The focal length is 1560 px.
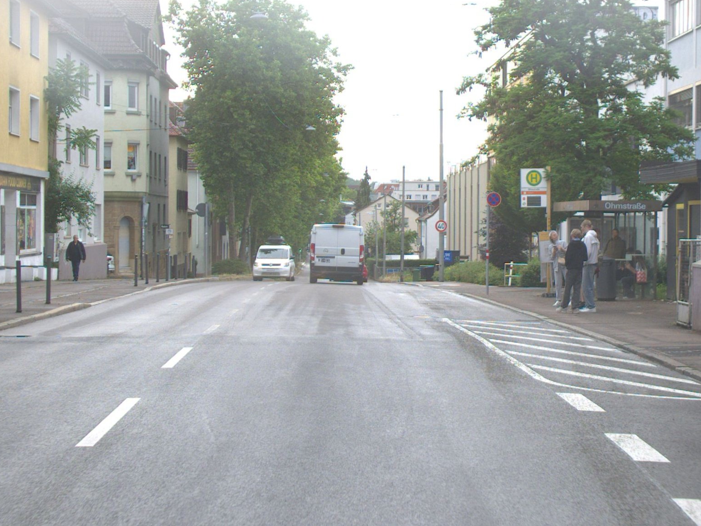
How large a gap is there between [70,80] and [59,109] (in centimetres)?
110

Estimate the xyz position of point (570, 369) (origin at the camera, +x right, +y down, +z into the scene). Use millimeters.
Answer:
(2641, 1270, 18723)

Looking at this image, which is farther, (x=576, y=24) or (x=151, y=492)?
(x=576, y=24)

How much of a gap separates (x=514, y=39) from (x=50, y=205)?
1829cm

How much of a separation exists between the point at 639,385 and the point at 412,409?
4448 mm

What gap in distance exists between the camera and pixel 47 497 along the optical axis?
28.8ft

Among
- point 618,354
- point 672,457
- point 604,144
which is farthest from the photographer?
point 604,144

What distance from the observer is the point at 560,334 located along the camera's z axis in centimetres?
2640

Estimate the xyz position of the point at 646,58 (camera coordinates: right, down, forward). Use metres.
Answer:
(8.54, -5.84, 44.97)

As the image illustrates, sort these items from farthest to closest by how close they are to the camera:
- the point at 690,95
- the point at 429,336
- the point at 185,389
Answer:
the point at 690,95 → the point at 429,336 → the point at 185,389

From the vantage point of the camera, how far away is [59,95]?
54382mm

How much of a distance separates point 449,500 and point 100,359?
31.5ft

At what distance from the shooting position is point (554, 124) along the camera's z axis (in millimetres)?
43553

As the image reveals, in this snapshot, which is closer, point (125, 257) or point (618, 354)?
point (618, 354)

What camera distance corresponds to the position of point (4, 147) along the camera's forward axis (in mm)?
45315

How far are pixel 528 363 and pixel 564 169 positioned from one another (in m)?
24.4

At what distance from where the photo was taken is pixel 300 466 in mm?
10142

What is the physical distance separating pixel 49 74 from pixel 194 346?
3429 cm

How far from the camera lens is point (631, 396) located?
619 inches

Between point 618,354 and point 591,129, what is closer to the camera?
point 618,354

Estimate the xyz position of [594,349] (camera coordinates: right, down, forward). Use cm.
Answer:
(351, 124, 2249)

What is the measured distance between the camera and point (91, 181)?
6258 cm

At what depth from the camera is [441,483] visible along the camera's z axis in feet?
31.3
